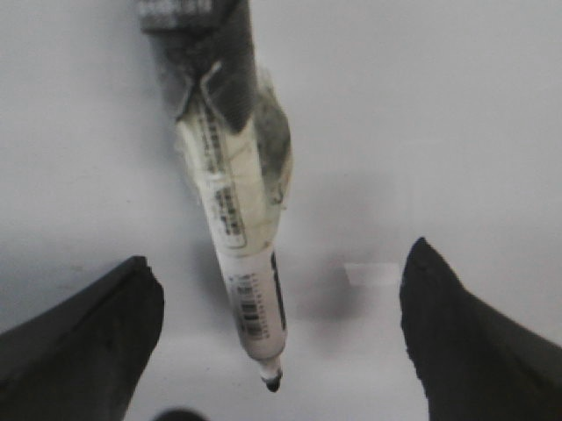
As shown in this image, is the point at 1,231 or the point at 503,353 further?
the point at 1,231

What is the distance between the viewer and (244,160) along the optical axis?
0.094m

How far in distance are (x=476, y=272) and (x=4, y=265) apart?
150 mm

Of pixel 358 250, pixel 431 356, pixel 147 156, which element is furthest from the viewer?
pixel 358 250

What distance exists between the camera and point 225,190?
96mm

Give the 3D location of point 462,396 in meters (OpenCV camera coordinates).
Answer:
(0.035, 0.040, 0.084)

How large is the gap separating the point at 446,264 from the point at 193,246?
0.236 ft

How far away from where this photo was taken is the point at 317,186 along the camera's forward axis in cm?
12.7

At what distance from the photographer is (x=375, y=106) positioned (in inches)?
4.66

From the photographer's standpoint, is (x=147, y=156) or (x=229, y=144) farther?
(x=147, y=156)

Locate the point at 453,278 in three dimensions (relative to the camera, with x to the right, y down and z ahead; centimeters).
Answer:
(3.8, 1.9, 9.6)

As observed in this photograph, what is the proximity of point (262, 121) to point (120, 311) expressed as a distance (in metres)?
0.052

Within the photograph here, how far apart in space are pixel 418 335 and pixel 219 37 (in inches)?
3.16

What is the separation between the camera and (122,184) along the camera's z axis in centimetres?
11.9

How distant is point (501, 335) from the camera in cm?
7.6

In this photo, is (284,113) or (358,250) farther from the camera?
(358,250)

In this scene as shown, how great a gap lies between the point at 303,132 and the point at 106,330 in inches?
2.69

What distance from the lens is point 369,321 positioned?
0.154m

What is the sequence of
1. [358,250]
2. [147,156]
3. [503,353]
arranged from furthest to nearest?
[358,250], [147,156], [503,353]

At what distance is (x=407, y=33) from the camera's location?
0.363 feet

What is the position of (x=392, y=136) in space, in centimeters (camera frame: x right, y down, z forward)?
(3.2, -1.6, 12.3)

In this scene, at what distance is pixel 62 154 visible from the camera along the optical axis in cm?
11.4

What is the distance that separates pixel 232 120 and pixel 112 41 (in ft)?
0.130
